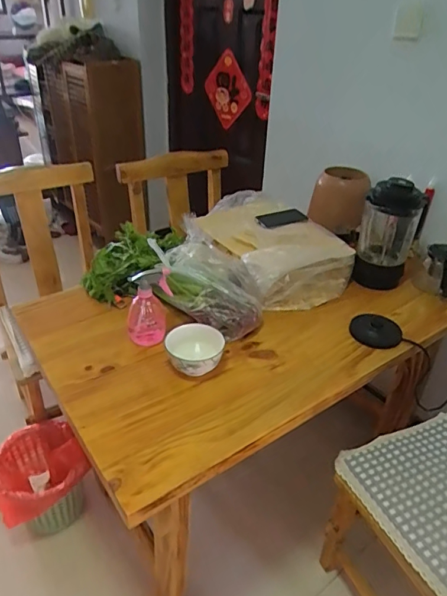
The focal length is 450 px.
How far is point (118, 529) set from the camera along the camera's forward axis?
1432mm

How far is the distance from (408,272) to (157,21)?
195.3 centimetres

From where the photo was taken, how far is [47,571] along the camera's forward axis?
142.4cm

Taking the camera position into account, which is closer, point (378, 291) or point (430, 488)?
point (430, 488)

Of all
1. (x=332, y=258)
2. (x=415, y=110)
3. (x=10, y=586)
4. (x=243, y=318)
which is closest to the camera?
(x=243, y=318)

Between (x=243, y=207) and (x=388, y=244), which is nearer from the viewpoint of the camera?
(x=388, y=244)

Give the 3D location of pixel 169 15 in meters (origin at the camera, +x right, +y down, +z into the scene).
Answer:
(-0.285, -1.489, 2.388)

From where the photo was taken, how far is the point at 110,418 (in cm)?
87.5

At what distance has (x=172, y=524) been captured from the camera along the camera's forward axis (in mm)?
944

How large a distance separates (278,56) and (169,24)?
1.121 metres

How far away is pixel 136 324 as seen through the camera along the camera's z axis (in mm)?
1075

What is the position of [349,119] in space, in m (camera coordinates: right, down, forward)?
(0.468, -0.663, 1.681)

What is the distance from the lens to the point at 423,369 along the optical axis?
149.7cm

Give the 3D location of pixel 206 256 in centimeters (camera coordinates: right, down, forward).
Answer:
(-4.7, -11.0, 121.4)

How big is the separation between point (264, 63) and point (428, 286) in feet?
4.492

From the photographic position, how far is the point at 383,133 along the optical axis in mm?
1665

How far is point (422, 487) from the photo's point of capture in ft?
3.590

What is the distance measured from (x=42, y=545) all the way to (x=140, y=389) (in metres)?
0.885

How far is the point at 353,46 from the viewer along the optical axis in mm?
1497

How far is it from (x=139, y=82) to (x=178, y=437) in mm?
2380

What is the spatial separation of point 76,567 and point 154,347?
866 mm

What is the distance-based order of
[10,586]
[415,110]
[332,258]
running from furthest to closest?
1. [415,110]
2. [10,586]
3. [332,258]
